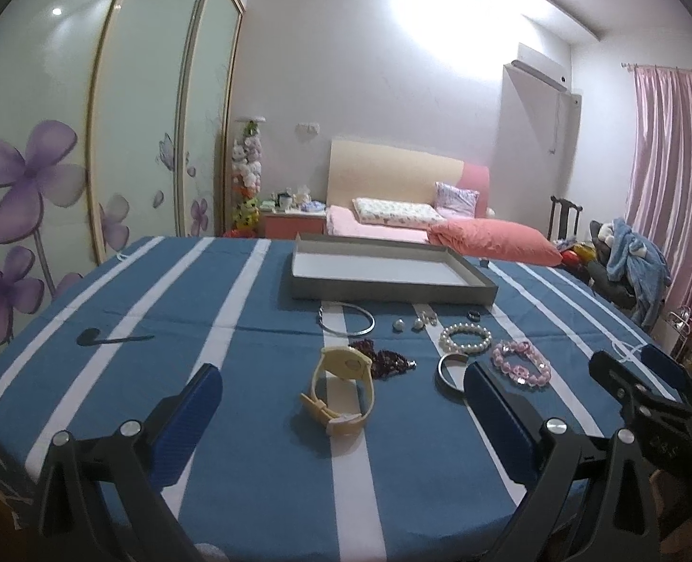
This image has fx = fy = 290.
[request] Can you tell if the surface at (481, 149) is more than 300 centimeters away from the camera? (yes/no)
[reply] no
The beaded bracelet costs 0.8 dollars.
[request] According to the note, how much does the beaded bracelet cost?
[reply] 0.8 dollars
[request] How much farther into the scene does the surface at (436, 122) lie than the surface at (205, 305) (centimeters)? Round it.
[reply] 186 centimeters
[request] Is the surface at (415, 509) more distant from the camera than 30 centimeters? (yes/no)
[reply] no
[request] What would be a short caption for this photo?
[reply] Jewelry on a striped tablecloth in a bedroom
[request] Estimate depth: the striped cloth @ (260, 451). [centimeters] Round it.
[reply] 18 centimeters
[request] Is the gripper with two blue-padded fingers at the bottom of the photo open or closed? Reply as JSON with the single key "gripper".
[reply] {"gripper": "open"}
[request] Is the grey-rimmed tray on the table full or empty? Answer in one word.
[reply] Empty
